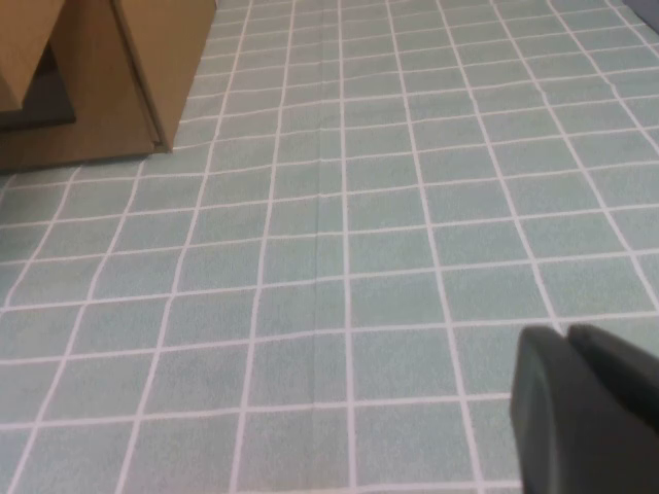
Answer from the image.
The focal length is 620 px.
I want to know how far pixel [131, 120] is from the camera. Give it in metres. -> ~0.430 m
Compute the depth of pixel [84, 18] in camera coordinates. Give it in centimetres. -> ~38.2 cm
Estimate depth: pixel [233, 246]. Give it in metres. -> ~0.365 m
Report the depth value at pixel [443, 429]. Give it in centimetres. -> ~25.4 cm
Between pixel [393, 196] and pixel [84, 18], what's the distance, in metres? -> ~0.217 m
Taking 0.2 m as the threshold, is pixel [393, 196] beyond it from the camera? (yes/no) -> yes
